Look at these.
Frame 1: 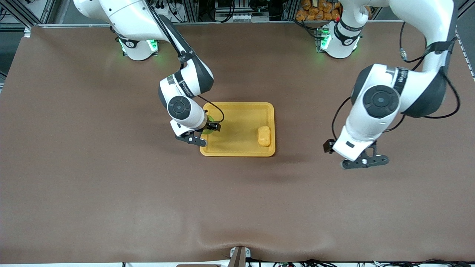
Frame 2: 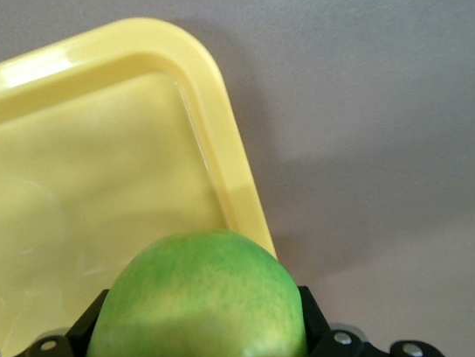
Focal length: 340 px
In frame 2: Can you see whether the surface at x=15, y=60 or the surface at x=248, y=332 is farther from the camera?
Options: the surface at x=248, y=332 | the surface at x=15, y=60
the surface at x=15, y=60
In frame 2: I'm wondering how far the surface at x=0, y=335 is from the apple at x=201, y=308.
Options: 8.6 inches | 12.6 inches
8.6 inches
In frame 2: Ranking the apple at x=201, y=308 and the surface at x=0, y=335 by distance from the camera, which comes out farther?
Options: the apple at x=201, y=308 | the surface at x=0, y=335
the surface at x=0, y=335
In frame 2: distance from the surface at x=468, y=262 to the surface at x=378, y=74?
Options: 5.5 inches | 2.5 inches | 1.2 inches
5.5 inches
